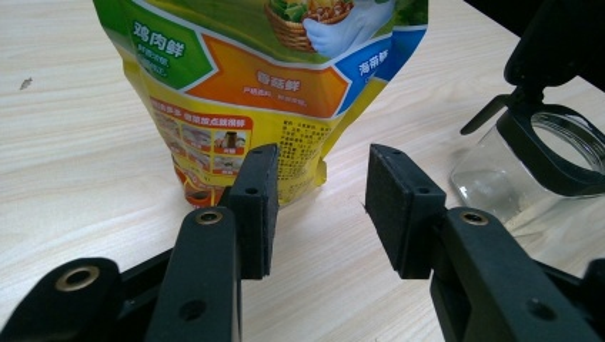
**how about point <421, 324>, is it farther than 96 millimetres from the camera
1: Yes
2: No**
1

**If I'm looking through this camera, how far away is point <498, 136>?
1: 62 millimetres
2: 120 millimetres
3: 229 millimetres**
3

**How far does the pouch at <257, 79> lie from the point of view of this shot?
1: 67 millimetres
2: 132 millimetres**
2

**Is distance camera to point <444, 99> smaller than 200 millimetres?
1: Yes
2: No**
2

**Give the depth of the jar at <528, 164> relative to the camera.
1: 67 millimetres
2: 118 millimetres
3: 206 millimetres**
3

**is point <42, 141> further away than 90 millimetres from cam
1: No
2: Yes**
2

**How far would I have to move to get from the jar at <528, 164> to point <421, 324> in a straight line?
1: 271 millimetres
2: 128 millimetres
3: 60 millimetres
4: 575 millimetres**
2

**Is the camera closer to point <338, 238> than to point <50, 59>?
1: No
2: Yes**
2

